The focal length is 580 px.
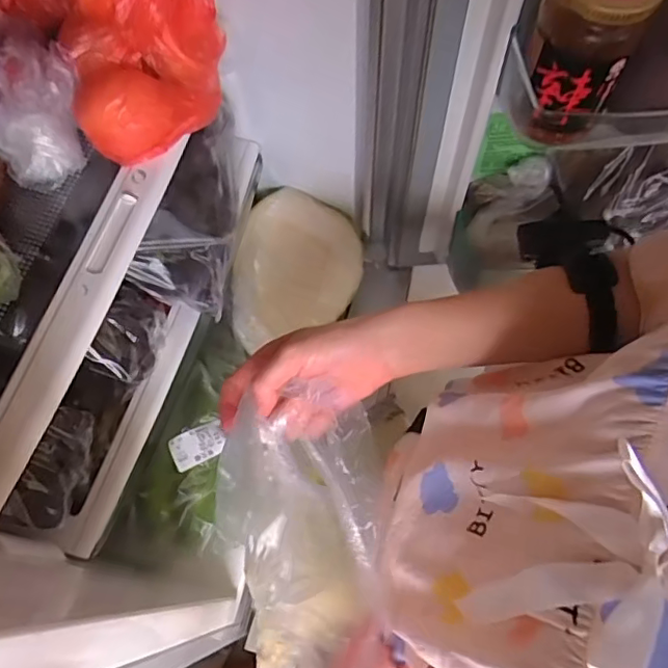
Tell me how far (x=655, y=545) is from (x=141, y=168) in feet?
1.283

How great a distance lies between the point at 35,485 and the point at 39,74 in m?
0.281

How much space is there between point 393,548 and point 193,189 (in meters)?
0.336

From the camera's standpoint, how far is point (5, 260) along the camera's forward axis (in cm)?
35.9

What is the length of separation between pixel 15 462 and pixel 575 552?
324 mm

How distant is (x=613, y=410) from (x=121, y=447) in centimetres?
39.3

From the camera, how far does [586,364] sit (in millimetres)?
446

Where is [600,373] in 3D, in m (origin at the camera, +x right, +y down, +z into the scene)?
(0.142, 0.021, 0.304)

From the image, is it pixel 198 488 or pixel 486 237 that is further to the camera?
pixel 486 237

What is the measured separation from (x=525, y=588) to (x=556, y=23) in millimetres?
335

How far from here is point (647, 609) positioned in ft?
0.716

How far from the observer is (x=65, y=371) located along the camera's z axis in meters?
0.379

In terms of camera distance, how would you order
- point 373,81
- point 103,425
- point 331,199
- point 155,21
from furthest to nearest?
1. point 331,199
2. point 373,81
3. point 103,425
4. point 155,21

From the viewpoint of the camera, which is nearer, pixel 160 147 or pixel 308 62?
pixel 160 147

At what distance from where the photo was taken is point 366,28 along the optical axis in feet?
1.702

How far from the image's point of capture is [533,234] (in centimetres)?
49.0

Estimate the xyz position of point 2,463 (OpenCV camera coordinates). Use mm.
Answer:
(-200, 79, 353)

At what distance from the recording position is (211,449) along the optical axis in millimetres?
514

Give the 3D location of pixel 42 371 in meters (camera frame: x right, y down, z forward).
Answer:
(-0.186, 0.024, 0.374)

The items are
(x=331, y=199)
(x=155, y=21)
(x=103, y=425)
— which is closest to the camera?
(x=155, y=21)

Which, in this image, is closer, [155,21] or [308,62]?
[155,21]

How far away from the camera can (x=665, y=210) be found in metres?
0.557

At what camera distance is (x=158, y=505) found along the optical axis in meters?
0.529
